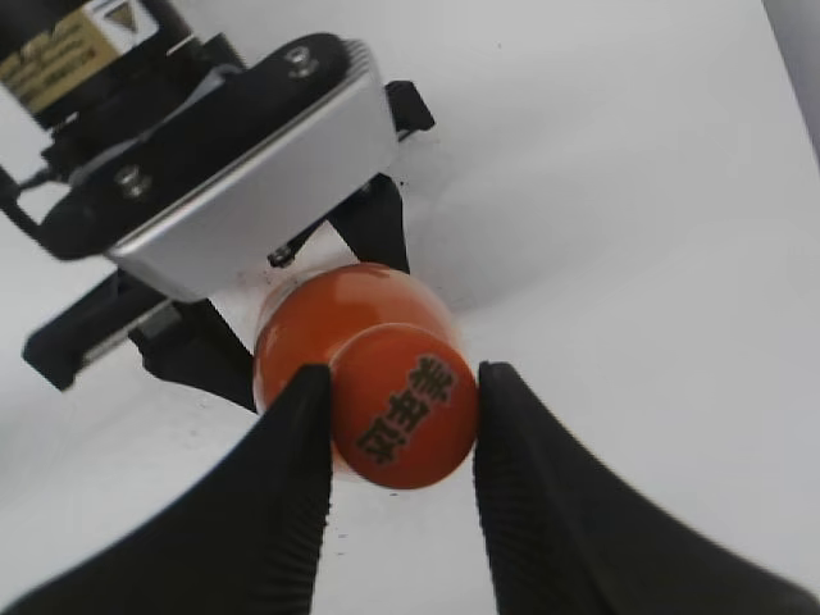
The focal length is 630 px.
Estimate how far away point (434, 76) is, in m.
0.357
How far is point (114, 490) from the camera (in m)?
0.328
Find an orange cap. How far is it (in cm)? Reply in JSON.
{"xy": [405, 393], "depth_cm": 11.3}
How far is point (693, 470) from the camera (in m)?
0.400
